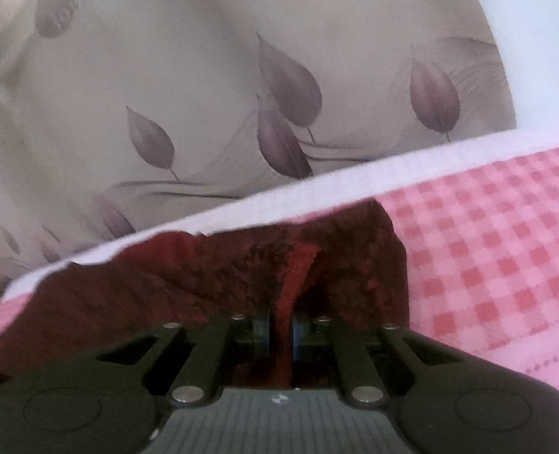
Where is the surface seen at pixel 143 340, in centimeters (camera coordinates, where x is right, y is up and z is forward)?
(-3.9, -3.3, 7.8)

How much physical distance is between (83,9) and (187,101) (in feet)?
0.62

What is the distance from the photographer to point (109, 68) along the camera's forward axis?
28.7 cm

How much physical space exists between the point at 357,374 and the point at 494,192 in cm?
25.8

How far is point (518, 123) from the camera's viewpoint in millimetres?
269

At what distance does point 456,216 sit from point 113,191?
422 millimetres

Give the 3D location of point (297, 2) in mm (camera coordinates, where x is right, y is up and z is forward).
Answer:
(16, 197, 216)

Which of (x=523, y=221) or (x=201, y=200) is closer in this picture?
(x=523, y=221)

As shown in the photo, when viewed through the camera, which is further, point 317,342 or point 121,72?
point 121,72

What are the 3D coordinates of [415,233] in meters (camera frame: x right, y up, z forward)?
(0.113, -0.005, 0.241)

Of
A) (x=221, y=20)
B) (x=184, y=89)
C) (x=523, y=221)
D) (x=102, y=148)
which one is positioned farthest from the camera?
(x=102, y=148)

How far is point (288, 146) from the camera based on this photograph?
1.098 ft

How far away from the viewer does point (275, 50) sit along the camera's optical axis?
25.6 cm

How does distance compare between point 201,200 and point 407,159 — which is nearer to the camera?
point 407,159

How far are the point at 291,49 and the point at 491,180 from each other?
0.750 feet

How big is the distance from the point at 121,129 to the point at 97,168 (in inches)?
3.04

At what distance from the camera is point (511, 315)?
0.15 m

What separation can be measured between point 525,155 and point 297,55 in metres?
0.27

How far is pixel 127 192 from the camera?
39.3cm

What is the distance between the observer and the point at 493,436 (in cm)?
3.5

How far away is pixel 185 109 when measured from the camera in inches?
12.54

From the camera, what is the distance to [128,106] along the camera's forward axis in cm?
31.8

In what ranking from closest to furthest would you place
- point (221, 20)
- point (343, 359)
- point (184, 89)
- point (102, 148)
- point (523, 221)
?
point (343, 359) < point (523, 221) < point (221, 20) < point (184, 89) < point (102, 148)
